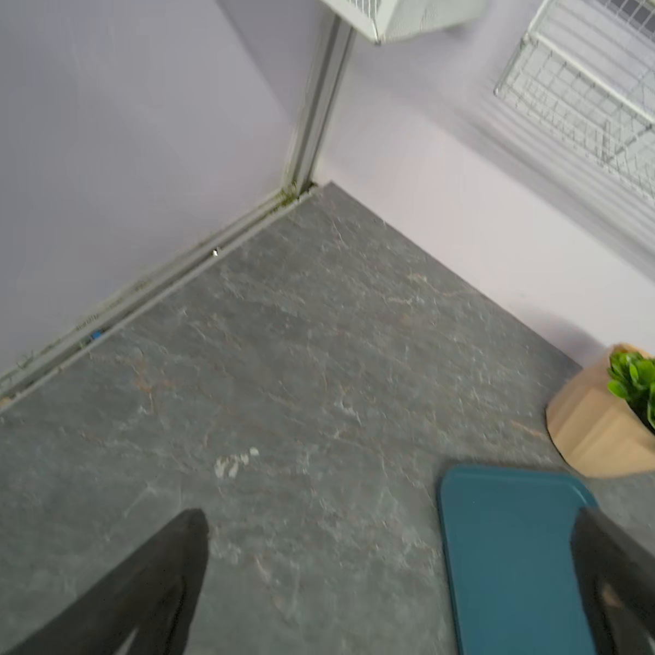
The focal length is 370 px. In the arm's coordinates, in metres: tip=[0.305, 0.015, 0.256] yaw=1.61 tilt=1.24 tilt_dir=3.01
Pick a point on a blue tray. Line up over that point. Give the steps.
Blue tray: pixel (508, 510)
Where the gripper would land: (233, 622)
Error right in the picture ≈ 0.255 m
Error up in the picture ≈ 0.095 m
Picture right, in the arm's axes = (cos(yaw), sin(yaw)) = (cos(1.61), sin(1.61)) = (-0.039, 0.999)
Picture up, in the arm's axes = (-sin(yaw), cos(yaw)) = (-0.999, -0.039)
Move = error right × picture right + error up × picture up = 0.255 × (-0.039, 0.999) + 0.095 × (-0.999, -0.039) = (-0.105, 0.251) m
Target = tip + move = (0.305, 0.015) + (-0.105, 0.251) = (0.200, 0.266) m
Length of the move = √((-0.105)² + 0.251²) = 0.272 m
Lined up before the move (within 0.02 m)? 0.272 ≥ 0.02, so no
